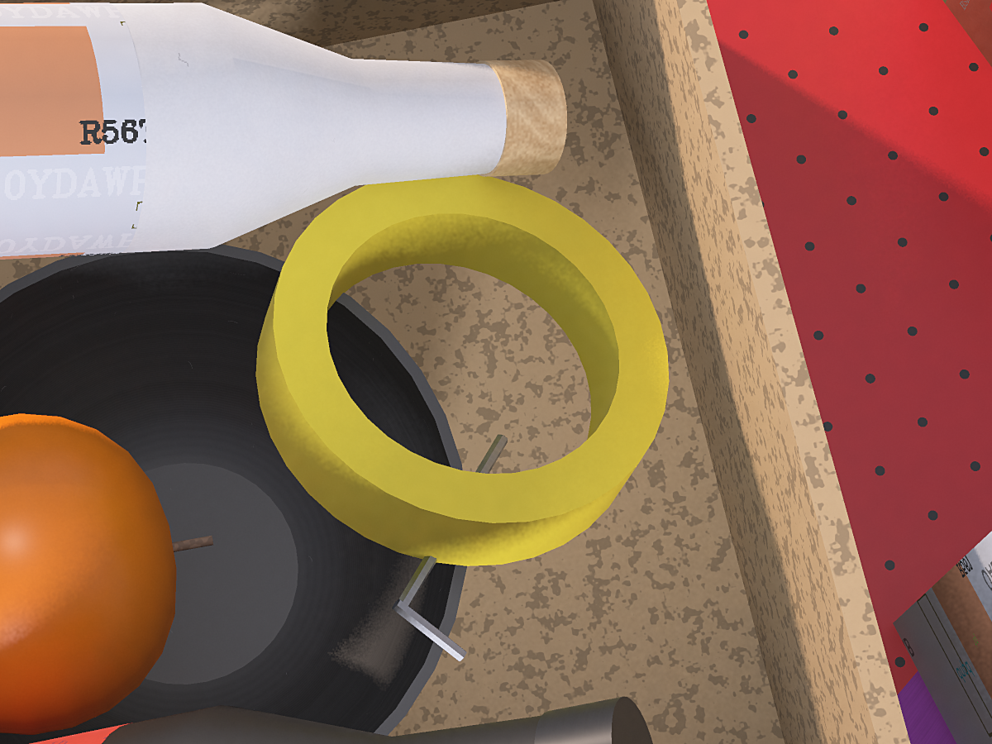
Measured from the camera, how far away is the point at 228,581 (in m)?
0.617

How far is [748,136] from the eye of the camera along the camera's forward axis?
0.665 meters

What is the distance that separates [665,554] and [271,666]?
0.373 ft

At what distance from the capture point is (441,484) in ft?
1.759

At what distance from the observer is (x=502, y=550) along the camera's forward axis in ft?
1.803

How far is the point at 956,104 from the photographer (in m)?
0.670

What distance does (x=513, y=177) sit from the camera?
65.7cm

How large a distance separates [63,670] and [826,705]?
0.604 feet

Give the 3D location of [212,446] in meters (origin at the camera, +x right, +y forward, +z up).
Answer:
(-0.079, 0.627, -0.021)

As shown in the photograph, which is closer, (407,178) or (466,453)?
(407,178)

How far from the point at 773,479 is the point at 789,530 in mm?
14

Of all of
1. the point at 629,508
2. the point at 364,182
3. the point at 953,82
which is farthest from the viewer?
the point at 953,82

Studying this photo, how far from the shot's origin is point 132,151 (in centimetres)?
51.1

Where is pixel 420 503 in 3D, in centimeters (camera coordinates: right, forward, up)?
(-1.8, 53.2, -3.1)

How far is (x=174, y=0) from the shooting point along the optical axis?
2.029 feet

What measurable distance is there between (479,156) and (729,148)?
6.9 cm

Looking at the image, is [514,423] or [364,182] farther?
[514,423]

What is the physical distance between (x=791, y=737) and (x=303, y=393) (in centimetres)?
16.8

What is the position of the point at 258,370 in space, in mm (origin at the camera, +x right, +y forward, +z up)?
(-60, 563, 0)

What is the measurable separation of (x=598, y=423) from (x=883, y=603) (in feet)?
0.365

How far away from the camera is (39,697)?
0.535 metres

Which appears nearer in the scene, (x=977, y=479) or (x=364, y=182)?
(x=364, y=182)

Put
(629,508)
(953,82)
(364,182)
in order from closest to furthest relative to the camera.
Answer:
1. (364,182)
2. (629,508)
3. (953,82)
